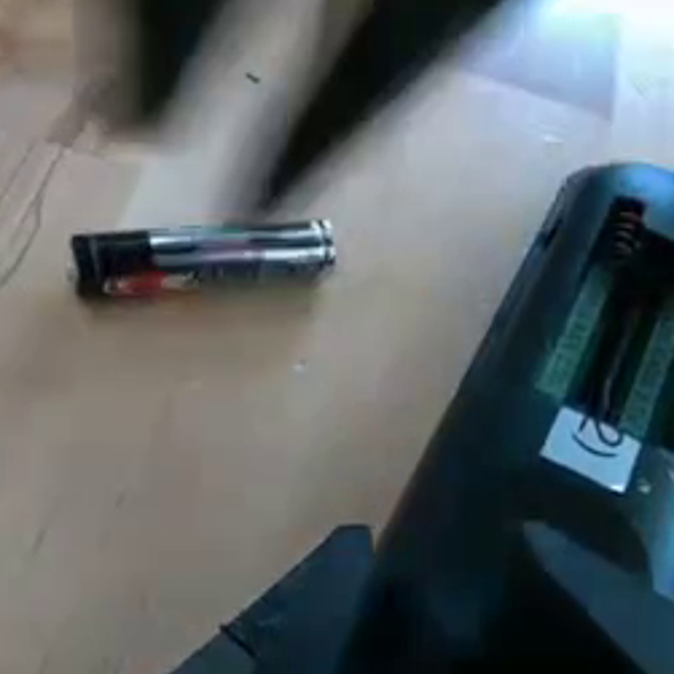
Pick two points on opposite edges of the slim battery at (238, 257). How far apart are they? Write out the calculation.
Actual size ~ 4.3 cm
Edges: (73, 268), (333, 251)
Apparent size = sqrt((333 - 73)**2 + (268 - 251)**2) = 261 px
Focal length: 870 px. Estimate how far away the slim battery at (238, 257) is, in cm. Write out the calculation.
Distance = focal length * actual size / apparent size = 870 * 4.3 / 261 = 14.3 cm
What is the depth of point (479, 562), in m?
0.106
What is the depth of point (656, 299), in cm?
13.6
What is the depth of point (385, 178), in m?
0.167
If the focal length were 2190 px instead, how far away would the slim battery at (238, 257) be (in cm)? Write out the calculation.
Distance = focal length * actual size / apparent size = 2190 * 4.3 / 261 = 36.1 cm
